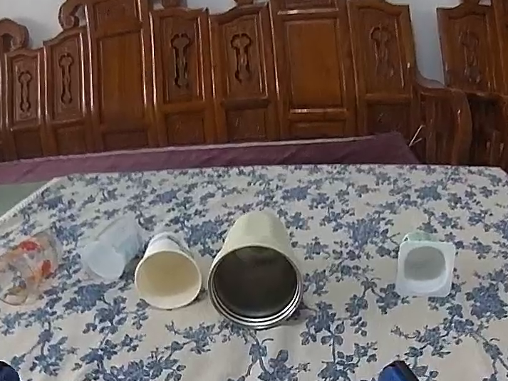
1. From the viewpoint of the camera, is the small white cup near (424, 258) to the right or left of the white paper cup near (167, 277)?
right
2. Does the width of the white paper cup near (167, 277) exceed 10 centimeters?
nope
